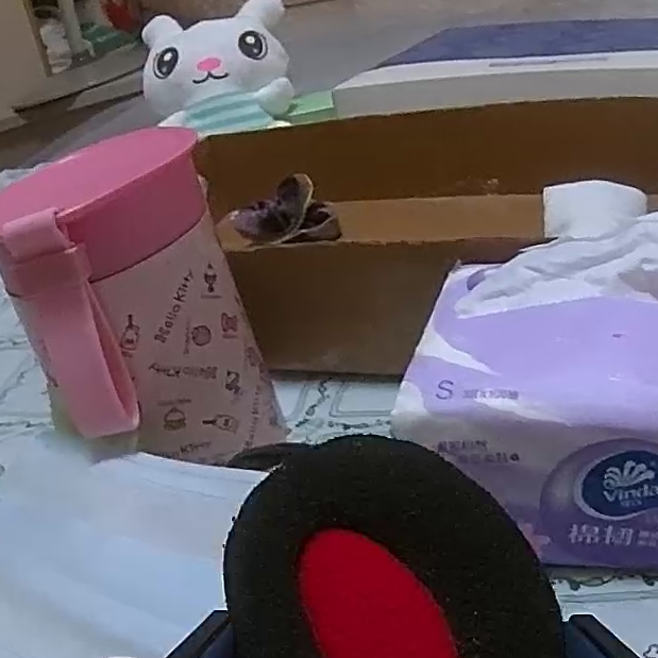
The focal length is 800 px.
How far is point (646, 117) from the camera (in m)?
0.431
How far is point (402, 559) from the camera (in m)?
0.142
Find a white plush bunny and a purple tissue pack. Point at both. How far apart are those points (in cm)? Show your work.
White plush bunny: at (219, 76), depth ≈ 58.6 cm
Purple tissue pack: at (644, 436), depth ≈ 20.4 cm
Difference in the image plane ≈ 36.2 cm
Depth difference = 58.6 − 20.4 = 38.2 cm
Straight-line distance = √(difference in the image plane² + depth difference²) = √(36.2² + 38.2²) = 52.6 cm
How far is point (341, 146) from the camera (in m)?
0.514
